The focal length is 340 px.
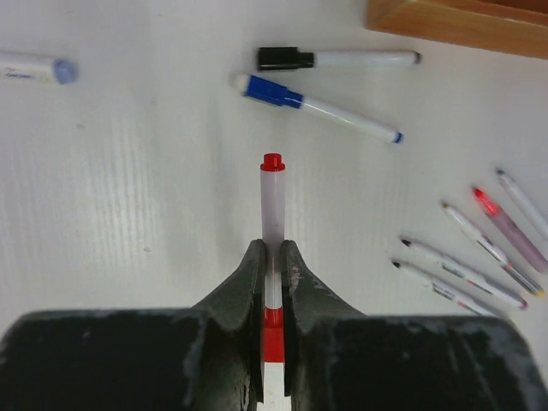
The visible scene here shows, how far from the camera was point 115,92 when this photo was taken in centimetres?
18.6

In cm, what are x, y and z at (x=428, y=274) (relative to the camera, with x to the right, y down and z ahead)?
(11.4, 5.3, 25.4)

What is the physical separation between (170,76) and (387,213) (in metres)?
0.166

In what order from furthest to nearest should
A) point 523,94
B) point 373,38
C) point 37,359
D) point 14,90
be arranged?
point 523,94
point 373,38
point 14,90
point 37,359

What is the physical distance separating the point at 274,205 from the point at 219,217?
3.54 inches

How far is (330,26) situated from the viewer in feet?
0.661

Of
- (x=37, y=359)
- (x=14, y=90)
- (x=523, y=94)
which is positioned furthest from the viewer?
(x=523, y=94)

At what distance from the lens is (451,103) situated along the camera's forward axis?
228mm

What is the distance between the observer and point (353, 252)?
23.7cm

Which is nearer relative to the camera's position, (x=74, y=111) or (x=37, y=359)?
(x=37, y=359)

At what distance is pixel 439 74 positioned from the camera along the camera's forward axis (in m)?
0.222

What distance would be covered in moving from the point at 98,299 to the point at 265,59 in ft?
0.582

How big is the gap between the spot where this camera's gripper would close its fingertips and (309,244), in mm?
83

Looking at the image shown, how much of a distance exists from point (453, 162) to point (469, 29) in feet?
0.283

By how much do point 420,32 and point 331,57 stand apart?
0.057m

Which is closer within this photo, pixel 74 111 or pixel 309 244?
pixel 74 111

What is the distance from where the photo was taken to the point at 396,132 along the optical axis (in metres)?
0.217

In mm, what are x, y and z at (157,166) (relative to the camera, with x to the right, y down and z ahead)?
(-73, -23, 198)

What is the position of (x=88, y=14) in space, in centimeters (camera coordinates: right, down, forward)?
(-10.1, -10.1, 17.5)

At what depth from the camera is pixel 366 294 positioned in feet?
0.810

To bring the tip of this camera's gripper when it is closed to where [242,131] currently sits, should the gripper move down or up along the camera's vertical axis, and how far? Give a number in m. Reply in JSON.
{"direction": "up", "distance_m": 0.064}

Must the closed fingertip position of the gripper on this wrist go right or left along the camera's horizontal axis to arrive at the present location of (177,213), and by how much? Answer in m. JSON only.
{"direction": "left", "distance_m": 0.061}

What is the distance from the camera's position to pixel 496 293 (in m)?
0.263

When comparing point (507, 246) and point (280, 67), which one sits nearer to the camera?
point (280, 67)

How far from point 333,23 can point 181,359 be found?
0.214m

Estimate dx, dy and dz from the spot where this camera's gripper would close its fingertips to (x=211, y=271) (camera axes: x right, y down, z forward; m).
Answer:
(-0.042, 0.024, 0.070)

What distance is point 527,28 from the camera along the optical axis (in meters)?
0.183
